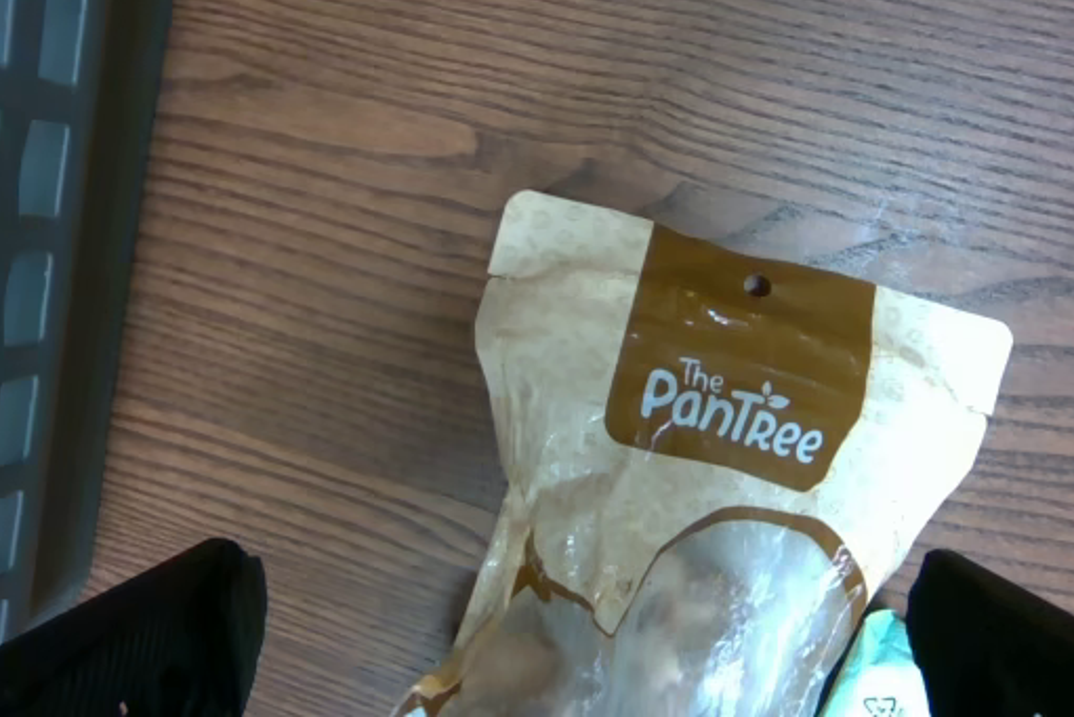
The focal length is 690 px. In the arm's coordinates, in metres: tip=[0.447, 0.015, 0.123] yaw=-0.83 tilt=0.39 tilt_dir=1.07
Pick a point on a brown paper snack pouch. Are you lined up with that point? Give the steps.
Brown paper snack pouch: at (740, 398)
Where the gripper would land: (620, 437)
Gap right in the image ≈ 0.032 m
Gap up in the image ≈ 0.010 m
Image right, in the arm's axes = (cos(yaw), sin(yaw)) = (cos(-0.83), sin(-0.83)) = (0.675, -0.738)
Image up, in the arm's axes = (-sin(yaw), cos(yaw)) = (0.738, 0.675)
Move = gap right * image right + gap up * image up = 0.032 * (0.675, -0.738) + 0.010 * (0.738, 0.675) = (0.029, -0.017) m
Goal = tip + move = (0.447, 0.015) + (0.029, -0.017) = (0.476, -0.002) m
Distance to move = sqrt(0.029^2 + (-0.017)^2) = 0.034 m
Lined up (within 0.02 m)? 0.034 >= 0.02, so no
